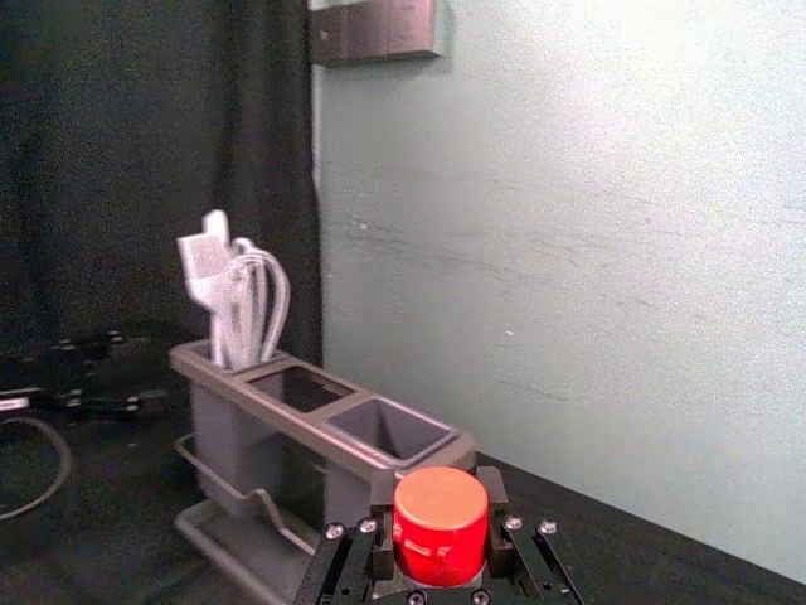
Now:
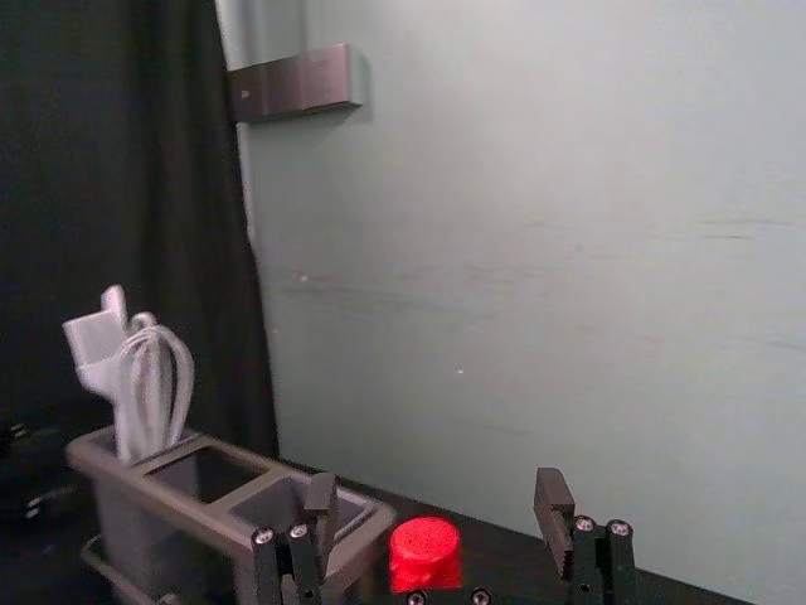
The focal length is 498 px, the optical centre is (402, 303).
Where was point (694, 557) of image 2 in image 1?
[720, 535]
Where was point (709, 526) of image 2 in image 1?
[740, 508]
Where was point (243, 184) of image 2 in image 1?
[313, 127]
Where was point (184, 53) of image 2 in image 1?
out of view
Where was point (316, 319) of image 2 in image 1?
[372, 267]
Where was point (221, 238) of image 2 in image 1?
[287, 179]
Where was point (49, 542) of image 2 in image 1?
[134, 438]
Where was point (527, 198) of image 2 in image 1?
[601, 166]
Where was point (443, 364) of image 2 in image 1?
[493, 324]
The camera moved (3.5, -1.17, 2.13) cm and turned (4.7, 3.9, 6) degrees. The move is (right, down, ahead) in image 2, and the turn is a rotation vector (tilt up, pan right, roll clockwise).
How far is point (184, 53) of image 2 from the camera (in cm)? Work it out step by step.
Match in image 1: out of view, so can't triangulate
Depth by eye ≈ 83.9 cm
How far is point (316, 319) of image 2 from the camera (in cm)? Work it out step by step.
Match in image 1: (372, 267)
Lens distortion: small
Corrected for the turn = (372, 267) rotated by (-4.7, -3.9, -6) degrees = (336, 313)
Shift in x = 336 − 316 = 20 px
Pixels from centre = 336 − 402 = -66 px
Depth = (focal length × move right − pixels from centre × move ahead) / shift = (498 × 3.5 − (-66) × 2.13) / 20 = (1743 − (-140.58)) / 20 = 1883.58 / 20 = 94.2 cm
